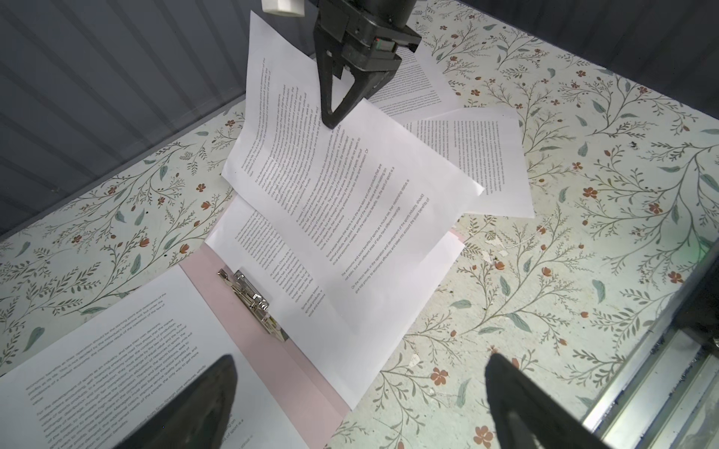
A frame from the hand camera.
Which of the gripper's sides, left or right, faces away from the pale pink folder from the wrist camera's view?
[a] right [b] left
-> a
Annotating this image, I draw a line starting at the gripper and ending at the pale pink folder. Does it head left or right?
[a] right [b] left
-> b
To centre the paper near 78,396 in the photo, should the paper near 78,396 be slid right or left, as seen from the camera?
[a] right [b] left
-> a
